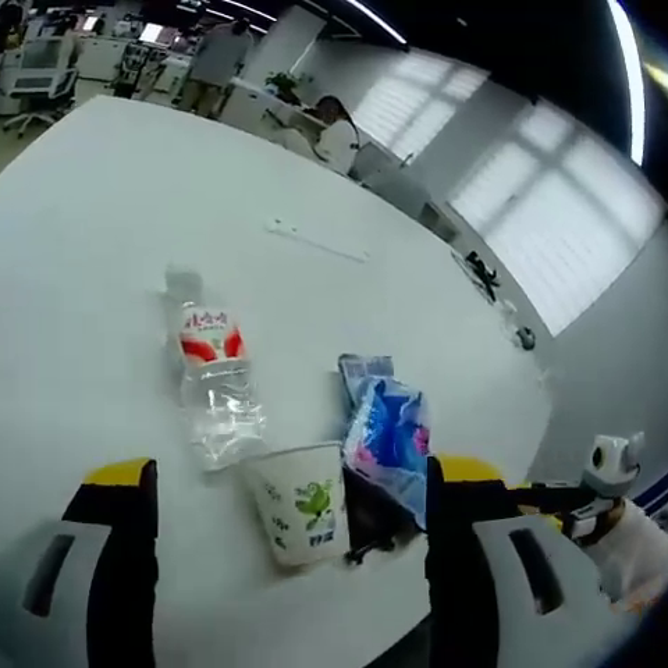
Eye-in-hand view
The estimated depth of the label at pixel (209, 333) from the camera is 20.3 centimeters.
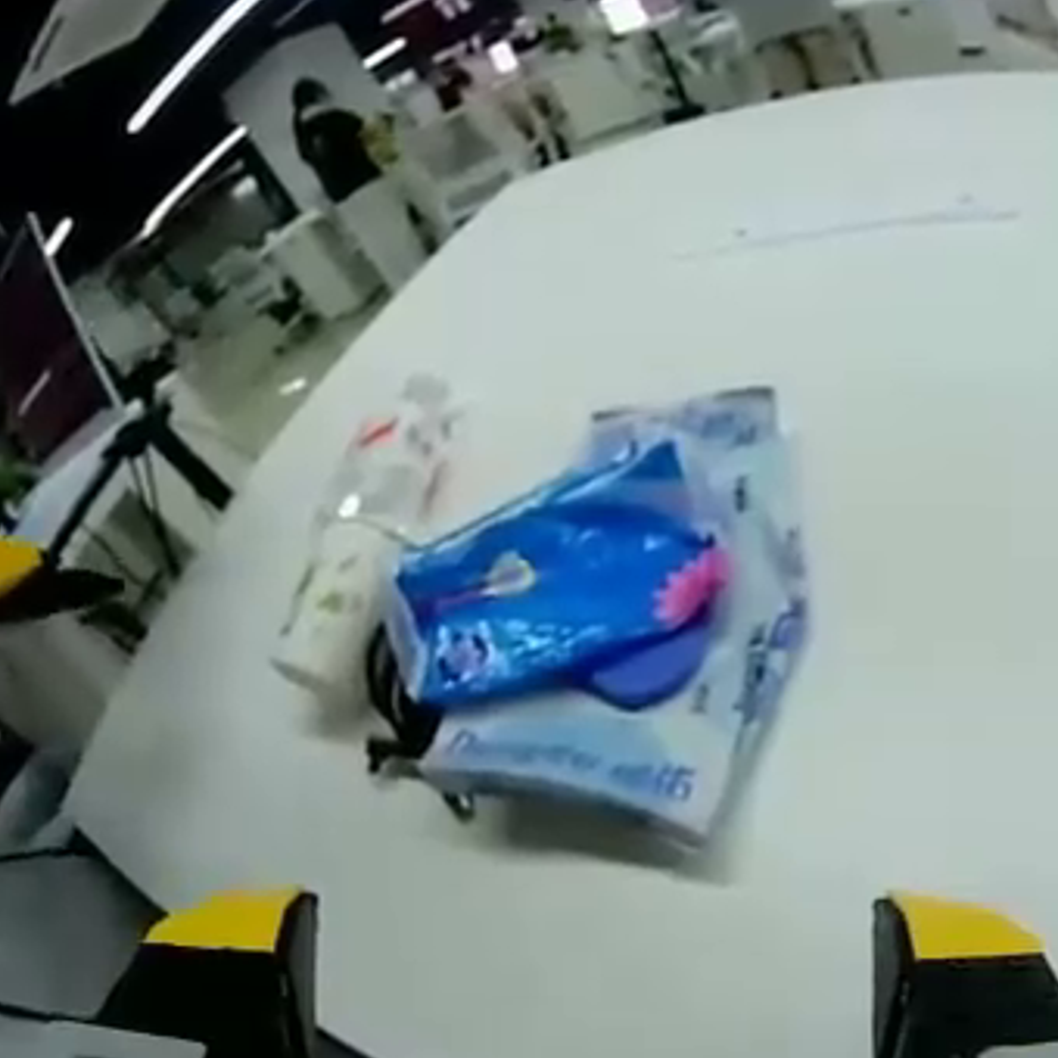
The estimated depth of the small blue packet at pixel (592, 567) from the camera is 26.6 centimeters.
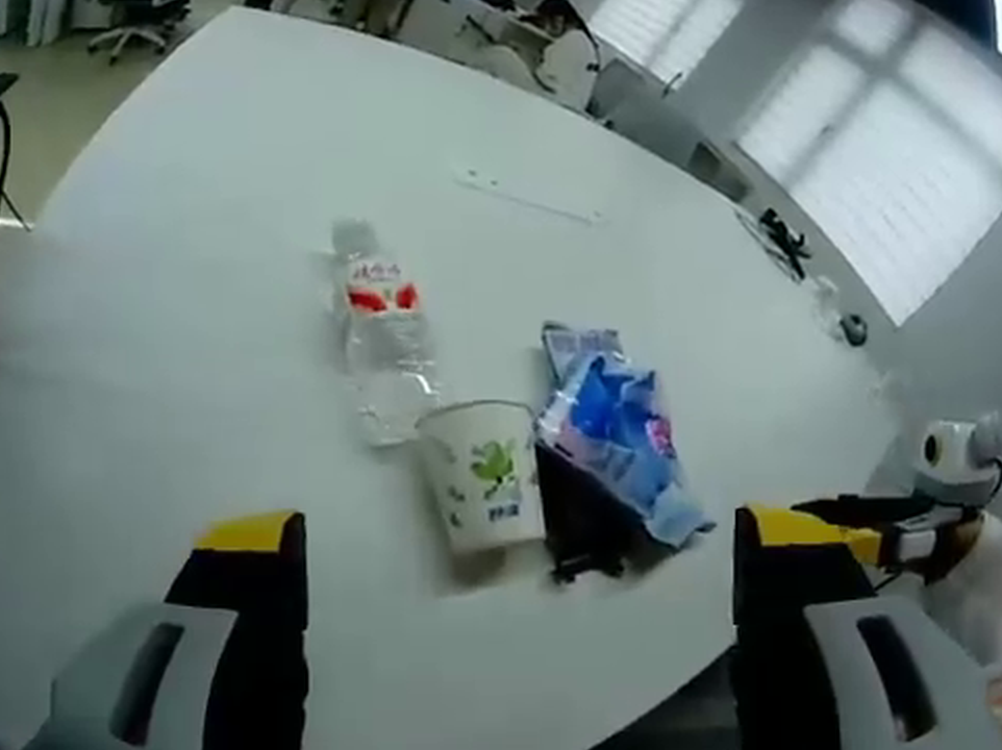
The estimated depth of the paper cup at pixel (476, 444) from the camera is 23.3 centimeters.
